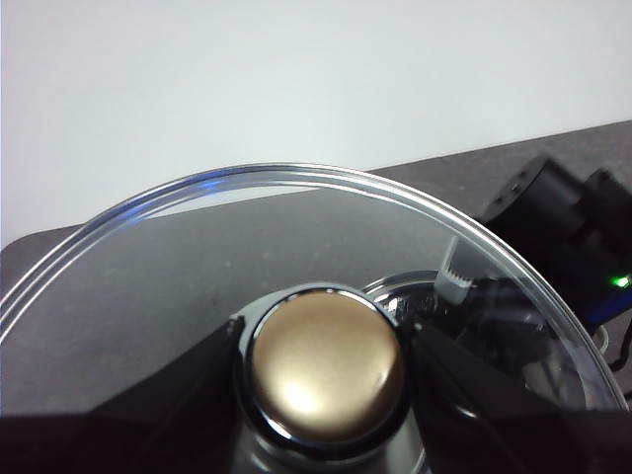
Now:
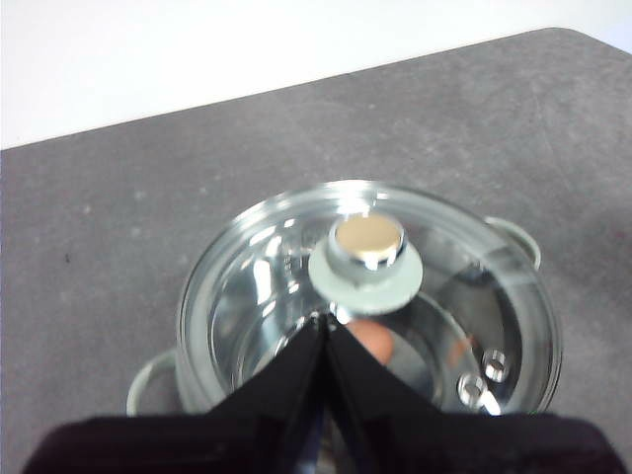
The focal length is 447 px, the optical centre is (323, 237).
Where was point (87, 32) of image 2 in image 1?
[238, 128]
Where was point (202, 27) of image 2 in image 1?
[324, 123]
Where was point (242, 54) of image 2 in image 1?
[352, 143]
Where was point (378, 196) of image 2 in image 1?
hidden
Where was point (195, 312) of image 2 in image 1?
hidden
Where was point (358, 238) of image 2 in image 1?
hidden
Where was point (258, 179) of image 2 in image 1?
[361, 248]
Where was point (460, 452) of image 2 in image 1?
on the gripper
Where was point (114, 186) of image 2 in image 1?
[247, 246]
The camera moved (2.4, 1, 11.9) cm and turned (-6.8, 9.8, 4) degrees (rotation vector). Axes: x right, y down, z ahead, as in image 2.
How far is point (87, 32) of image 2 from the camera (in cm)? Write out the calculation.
In image 1: (238, 128)
Lens distortion: small
With the camera's turn undone = (238, 128) rotated by (6.8, -9.8, -4) degrees = (140, 72)
Parallax in x = 140 − 87 = 53 px
Pixels from centre = 140 − 323 = -183 px
Depth = (focal length × move right − pixels from centre × move ahead) ÷ parallax = (447 × 2.4 − (-183) × 11.9) ÷ 53 = (1072.8 − (-2177.7)) ÷ 53 = 3250.5 ÷ 53 = 61.3 cm
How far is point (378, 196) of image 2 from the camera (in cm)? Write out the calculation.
In image 1: hidden, so can't triangulate
Estimated depth ≈ 37.4 cm
